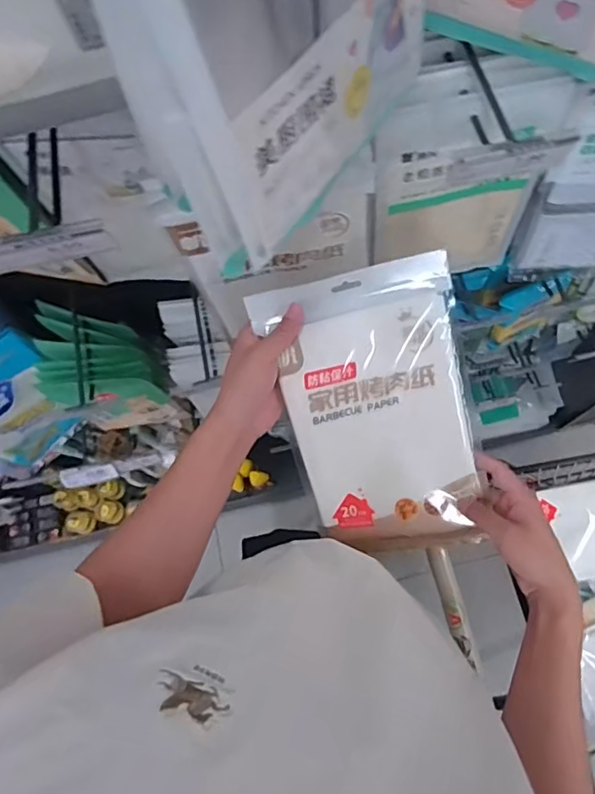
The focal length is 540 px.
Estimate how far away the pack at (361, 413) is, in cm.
56.7
